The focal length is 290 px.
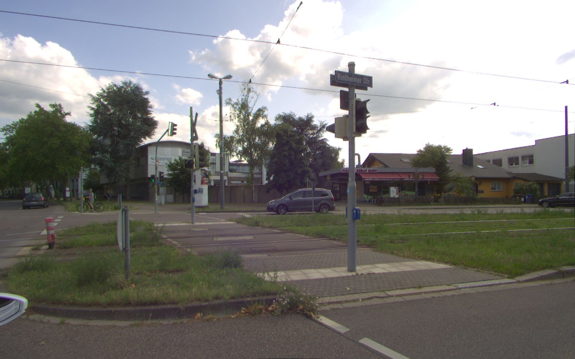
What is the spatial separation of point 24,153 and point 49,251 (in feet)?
170

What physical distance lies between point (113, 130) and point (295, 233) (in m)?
44.3

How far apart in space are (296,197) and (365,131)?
1498 cm

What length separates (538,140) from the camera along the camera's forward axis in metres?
46.9

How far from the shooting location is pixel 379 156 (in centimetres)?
4674

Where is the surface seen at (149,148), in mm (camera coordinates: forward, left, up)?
(46303, 21721, 5525)

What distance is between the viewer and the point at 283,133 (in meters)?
31.5

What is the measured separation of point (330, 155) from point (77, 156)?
141ft

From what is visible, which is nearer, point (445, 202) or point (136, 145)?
point (445, 202)

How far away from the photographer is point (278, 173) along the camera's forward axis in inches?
1234

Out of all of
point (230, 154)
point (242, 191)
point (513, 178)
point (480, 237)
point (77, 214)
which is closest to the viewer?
point (480, 237)

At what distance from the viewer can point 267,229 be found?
465 inches

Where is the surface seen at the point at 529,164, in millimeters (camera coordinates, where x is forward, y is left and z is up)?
(48709, -39934, 3302)

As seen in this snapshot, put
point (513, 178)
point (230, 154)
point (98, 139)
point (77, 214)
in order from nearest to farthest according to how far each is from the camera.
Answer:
point (77, 214), point (230, 154), point (513, 178), point (98, 139)

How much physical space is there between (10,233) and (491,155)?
218 feet

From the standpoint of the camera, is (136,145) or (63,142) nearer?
(63,142)

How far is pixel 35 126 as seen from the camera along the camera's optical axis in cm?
3747

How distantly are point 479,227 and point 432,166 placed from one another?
27415 mm

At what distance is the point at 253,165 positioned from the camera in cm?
3291

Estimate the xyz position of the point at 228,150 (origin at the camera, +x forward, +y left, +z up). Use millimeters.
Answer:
(31903, 6391, 3604)

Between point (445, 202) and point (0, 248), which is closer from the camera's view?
point (0, 248)

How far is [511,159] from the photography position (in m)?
51.8

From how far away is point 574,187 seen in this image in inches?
1619
